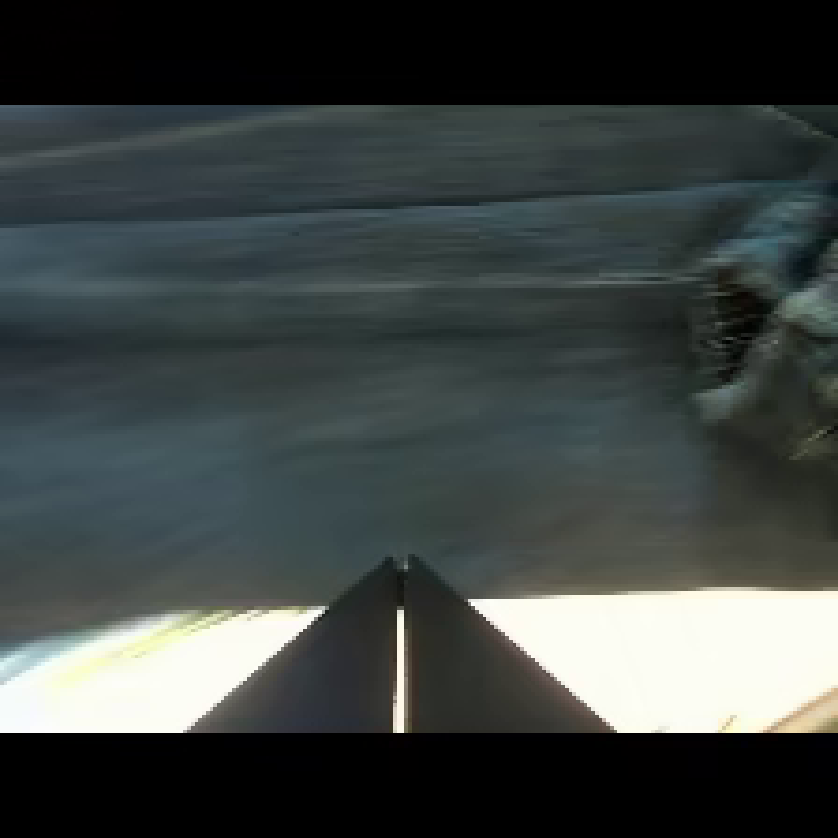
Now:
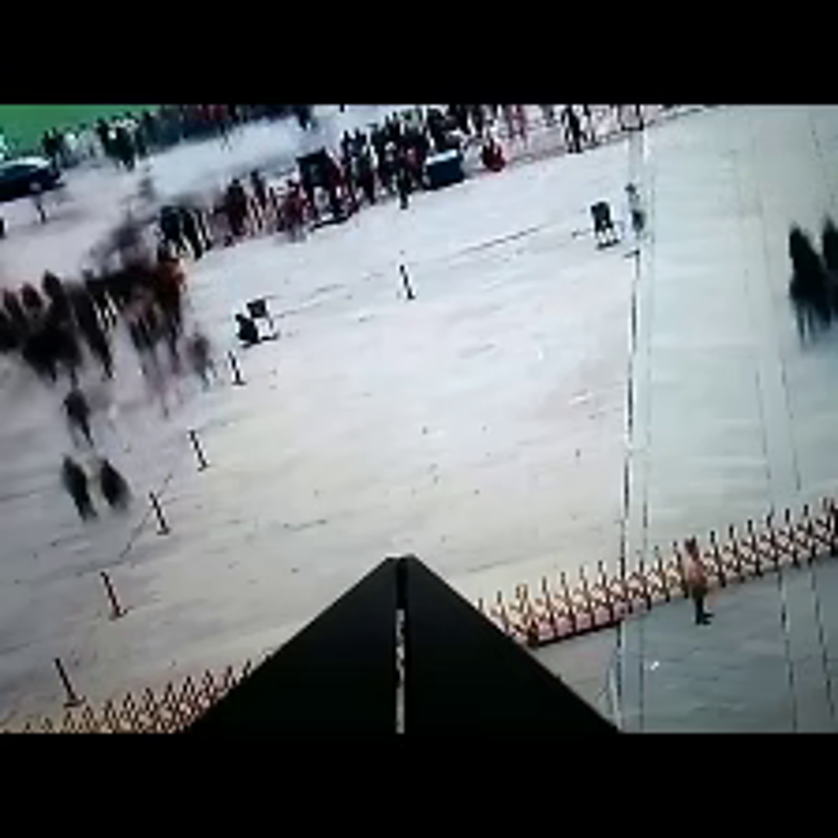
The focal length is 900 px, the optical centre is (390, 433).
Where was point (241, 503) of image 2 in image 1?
out of view
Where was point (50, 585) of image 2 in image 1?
out of view
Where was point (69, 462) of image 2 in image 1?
out of view
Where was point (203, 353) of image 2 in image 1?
out of view
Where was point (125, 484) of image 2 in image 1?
out of view
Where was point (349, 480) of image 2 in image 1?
out of view
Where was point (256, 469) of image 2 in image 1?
out of view
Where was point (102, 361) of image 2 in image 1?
out of view
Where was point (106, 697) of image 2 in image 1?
out of view
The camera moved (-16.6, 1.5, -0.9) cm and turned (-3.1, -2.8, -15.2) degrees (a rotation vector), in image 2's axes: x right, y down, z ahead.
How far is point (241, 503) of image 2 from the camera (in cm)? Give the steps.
Match in image 1: out of view, so can't triangulate
Estimated depth ~ 40.5 cm
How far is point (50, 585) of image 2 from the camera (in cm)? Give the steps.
Match in image 1: out of view, so can't triangulate
Estimated depth ~ 40.6 cm
